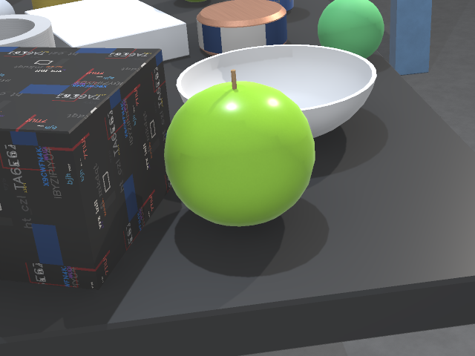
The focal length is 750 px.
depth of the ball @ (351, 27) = 62 cm
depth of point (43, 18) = 67 cm
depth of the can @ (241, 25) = 67 cm
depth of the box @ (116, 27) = 70 cm
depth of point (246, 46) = 68 cm
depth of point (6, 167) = 35 cm
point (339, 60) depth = 56 cm
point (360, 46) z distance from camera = 63 cm
